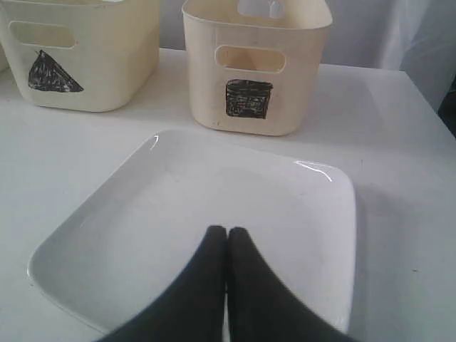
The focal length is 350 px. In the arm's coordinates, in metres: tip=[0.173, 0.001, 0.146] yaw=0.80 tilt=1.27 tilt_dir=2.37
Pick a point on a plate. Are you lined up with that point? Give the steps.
Plate: pixel (199, 213)
Going straight down, the gripper lands: below the image
Error right in the image ~ -0.024 m
Error up in the image ~ 0.171 m
Image right, in the arm's axes = (cos(yaw), sin(yaw)) = (cos(0.80), sin(0.80)) = (0.697, 0.717)
Image up, in the arm's axes = (-sin(yaw), cos(yaw)) = (-0.717, 0.697)
Move = error right * image right + error up * image up = -0.024 * (0.697, 0.717) + 0.171 * (-0.717, 0.697) = (-0.139, 0.102) m
New position = tip + move = (0.173, 0.001) + (-0.139, 0.102) = (0.034, 0.103) m
Length of the move = sqrt((-0.139)**2 + 0.102**2) = 0.172 m
Lined up (within 0.02 m)? 0.172 >= 0.02, so no
